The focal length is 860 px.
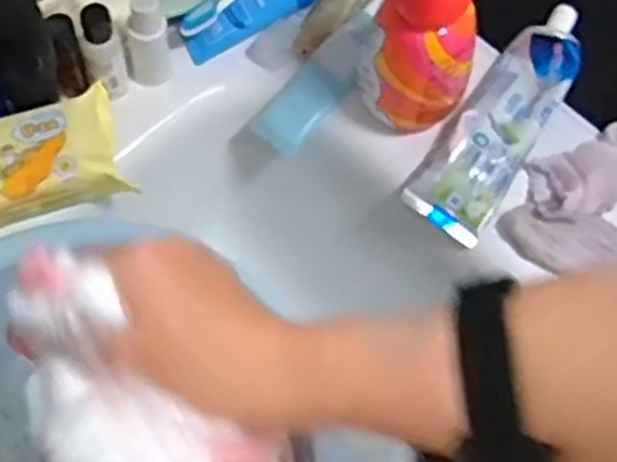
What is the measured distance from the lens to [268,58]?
0.635 metres

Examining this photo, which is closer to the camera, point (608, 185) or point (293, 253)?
point (608, 185)

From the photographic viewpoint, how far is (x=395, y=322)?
331 mm

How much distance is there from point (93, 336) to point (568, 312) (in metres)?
0.178

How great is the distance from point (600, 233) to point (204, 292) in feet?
1.067

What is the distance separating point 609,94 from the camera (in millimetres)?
1243

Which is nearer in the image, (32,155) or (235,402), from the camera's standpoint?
(235,402)

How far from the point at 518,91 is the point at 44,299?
38.6 centimetres

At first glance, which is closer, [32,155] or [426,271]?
[32,155]

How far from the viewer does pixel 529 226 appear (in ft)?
1.887

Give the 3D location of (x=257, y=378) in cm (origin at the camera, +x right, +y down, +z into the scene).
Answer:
(-2.0, 5.7, 33.1)

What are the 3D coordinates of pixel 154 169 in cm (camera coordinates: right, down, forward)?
(-11.2, -4.4, 61.6)

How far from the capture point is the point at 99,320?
331 millimetres

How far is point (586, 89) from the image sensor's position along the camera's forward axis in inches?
49.72

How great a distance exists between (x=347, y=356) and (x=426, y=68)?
0.269 meters

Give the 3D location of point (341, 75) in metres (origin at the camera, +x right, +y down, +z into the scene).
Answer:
(0.023, -0.112, 0.628)

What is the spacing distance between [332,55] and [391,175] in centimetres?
9.6

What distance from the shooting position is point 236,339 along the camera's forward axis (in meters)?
0.334

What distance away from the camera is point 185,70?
62.1 centimetres

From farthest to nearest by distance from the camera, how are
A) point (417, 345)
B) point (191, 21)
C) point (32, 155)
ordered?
point (191, 21) → point (32, 155) → point (417, 345)

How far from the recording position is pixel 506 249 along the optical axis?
58.2cm

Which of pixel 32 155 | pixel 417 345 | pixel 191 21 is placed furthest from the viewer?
pixel 191 21

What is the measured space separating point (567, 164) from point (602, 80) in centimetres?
71.4
